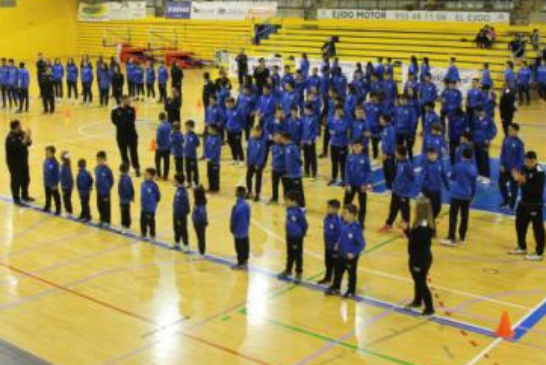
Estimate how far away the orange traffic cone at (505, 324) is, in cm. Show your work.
Edge pixels: (504, 311), (504, 338)
Real size: about 29.4 cm
Size in the image = 338 - 311 = 27 px
Focal length: about 760 px
Depth = focal length * real size / size in the image = 760 * 29.4 / 27 = 827.6 cm
